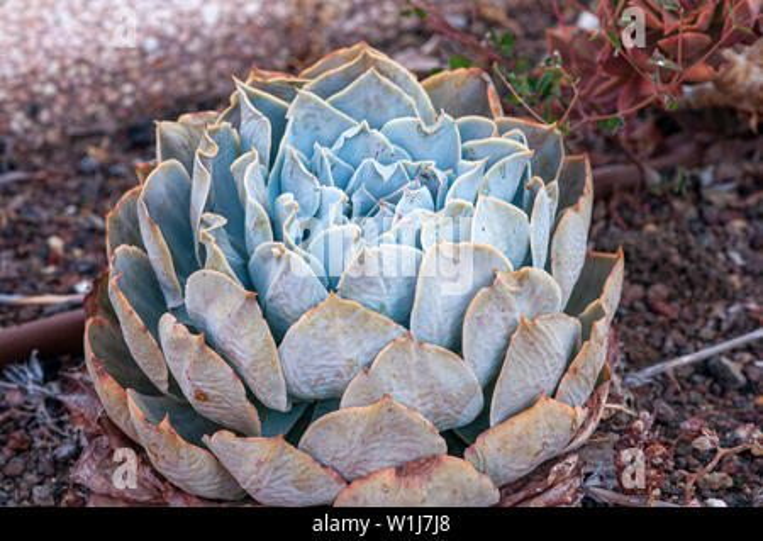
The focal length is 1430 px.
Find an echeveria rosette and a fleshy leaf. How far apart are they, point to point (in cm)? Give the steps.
Echeveria rosette: at (355, 294), depth ≈ 59.0 cm
Fleshy leaf: at (423, 485), depth ≈ 57.8 cm
Gap across the image ≈ 8.2 cm
Depth gap = 59.0 - 57.8 = 1.2 cm
Total distance = √(gap across the image² + depth gap²) = √(8.2² + 1.2²) = 8.3 cm
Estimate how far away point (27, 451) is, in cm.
75.8
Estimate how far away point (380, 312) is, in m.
0.596
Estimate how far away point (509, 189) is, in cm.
63.8
